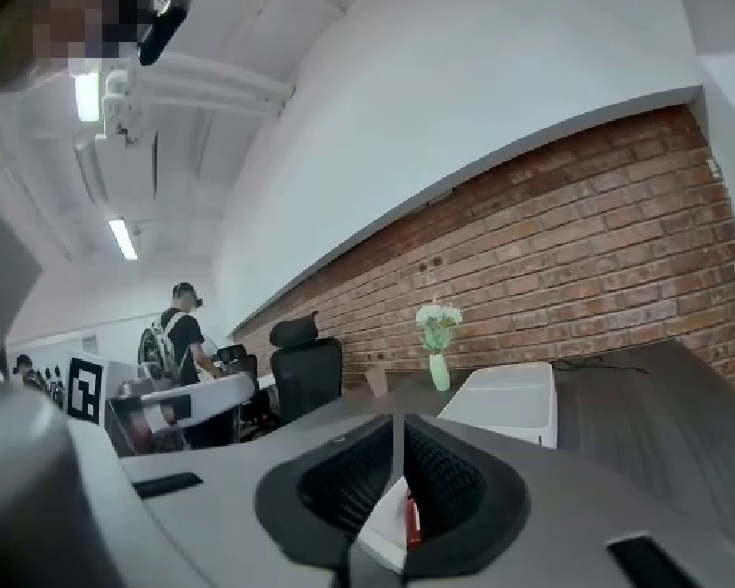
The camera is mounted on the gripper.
Distance from point (573,416) to point (425,163)? Measure in millimeters. Roughly is fine. Answer: Roughly 833 millimetres
Estimate how far point (555,191) lies from point (238,250) in the physical scene. Measure in millimeters. Roughly is fine. Answer: Roughly 2852 millimetres
distance camera point (568,387)
Measure in millimeters. Roughly is fine. Answer: Roughly 376 millimetres
Estimate the distance between the camera and point (573,416). Measure in millimeters. Roughly is fine. Answer: Roughly 281 millimetres
What is the distance between the camera and point (425,163)? Measure in millimeters. Roughly is fine. Answer: Roughly 677 millimetres
How far into the scene is point (238,250), counting from the camera? Measure in millimeters. Roughly is fine. Answer: Roughly 2431 millimetres
